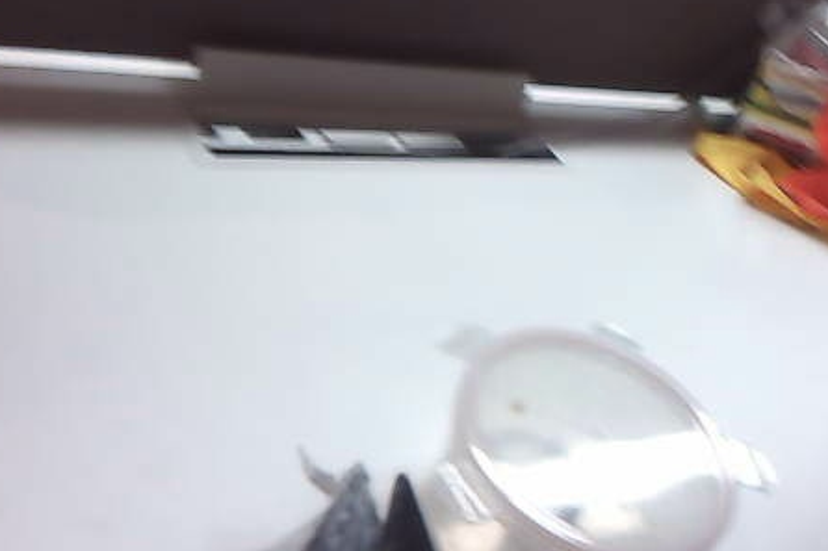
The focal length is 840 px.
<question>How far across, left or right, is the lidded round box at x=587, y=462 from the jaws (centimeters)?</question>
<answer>Right 7.3cm</answer>
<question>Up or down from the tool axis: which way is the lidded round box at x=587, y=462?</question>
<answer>Down</answer>
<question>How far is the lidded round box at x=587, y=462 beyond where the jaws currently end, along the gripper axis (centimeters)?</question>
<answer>Around 25.7cm</answer>
